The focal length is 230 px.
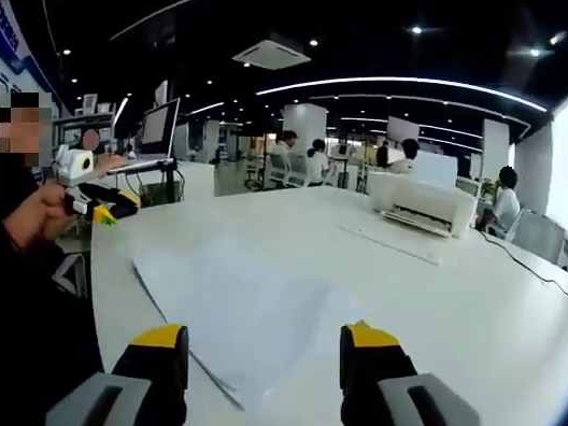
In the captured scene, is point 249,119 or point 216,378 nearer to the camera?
point 216,378

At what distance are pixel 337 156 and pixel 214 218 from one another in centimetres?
319.9

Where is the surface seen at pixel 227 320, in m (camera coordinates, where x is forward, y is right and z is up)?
(0.234, -0.063, -0.123)

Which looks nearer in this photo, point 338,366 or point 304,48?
point 338,366

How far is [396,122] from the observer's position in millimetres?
2710

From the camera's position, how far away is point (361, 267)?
0.387 m

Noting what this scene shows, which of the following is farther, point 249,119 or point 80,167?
point 249,119

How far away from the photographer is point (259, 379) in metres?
0.161

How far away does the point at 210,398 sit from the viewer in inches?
5.21

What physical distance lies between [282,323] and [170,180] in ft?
2.906

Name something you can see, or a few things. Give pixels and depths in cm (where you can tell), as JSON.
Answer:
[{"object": "printer", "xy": [422, 201], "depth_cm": 69.2}, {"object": "table", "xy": [478, 309]}]

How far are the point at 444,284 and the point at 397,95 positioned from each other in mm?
5480

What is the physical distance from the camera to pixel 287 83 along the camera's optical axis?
4567 millimetres

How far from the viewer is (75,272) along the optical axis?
53.6 centimetres

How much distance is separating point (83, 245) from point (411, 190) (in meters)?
2.508

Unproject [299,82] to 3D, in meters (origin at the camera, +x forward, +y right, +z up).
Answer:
(4.395, 0.397, 2.879)

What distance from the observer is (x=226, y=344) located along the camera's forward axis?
197 mm

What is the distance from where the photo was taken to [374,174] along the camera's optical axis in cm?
76.4
